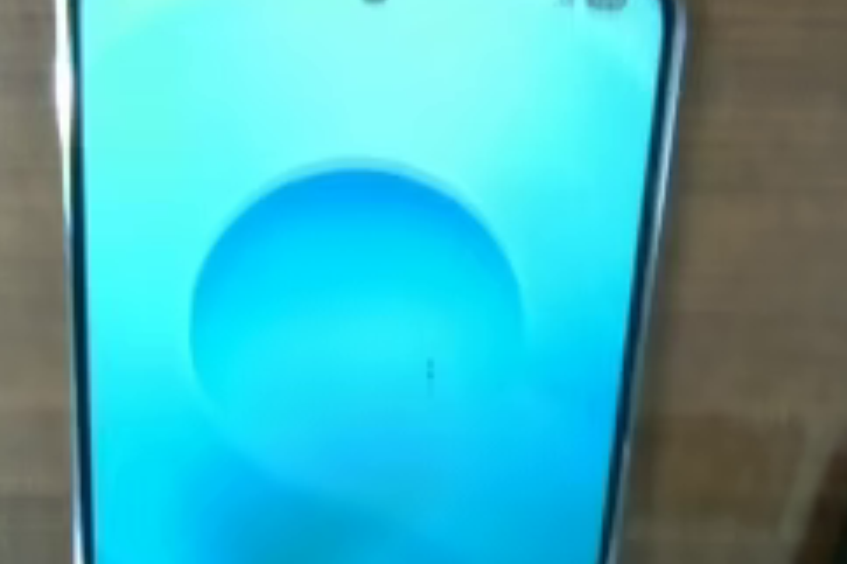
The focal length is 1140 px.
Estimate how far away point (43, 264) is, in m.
0.144
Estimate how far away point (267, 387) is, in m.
0.141
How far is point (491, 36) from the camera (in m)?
0.128
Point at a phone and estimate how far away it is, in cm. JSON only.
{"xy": [365, 106], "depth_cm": 13.1}
